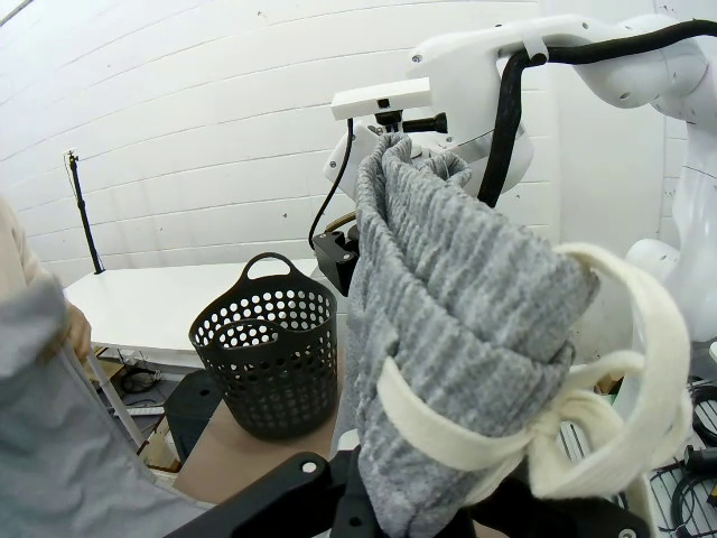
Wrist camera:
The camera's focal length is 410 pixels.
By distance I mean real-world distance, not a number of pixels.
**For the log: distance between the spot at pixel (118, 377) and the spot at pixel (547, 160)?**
2.59 metres

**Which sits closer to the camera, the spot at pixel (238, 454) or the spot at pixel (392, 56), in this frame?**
the spot at pixel (238, 454)

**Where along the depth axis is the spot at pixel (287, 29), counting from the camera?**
1.42 metres

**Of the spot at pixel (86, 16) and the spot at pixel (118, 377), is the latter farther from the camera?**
yes

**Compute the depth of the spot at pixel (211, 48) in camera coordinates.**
1.48 metres

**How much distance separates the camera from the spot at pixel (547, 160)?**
1.46 metres

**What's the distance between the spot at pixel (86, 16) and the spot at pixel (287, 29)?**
1.15 metres

